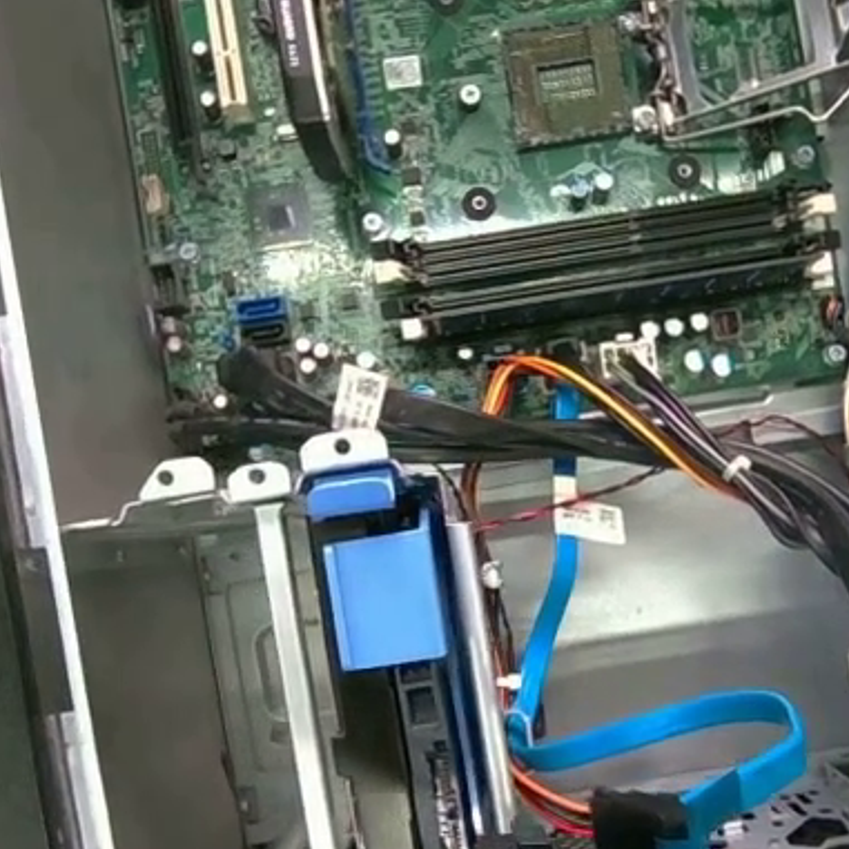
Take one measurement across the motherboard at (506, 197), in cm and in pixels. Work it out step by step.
True size ≈ 24.1 cm
Edge pixels: (141, 197), (830, 197)
Size in the image = 830 - 141 = 689 px
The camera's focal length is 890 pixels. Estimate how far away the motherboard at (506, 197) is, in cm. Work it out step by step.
Distance from the camera = focal length * true size / size in the image = 890 * 24.1 / 689 = 31.1 cm
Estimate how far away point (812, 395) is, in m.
0.327
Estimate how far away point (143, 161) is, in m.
0.315
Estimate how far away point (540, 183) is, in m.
0.318
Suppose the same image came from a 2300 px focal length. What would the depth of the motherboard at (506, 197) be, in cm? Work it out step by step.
Distance from the camera = focal length * true size / size in the image = 2300 * 24.1 / 689 = 80.4 cm
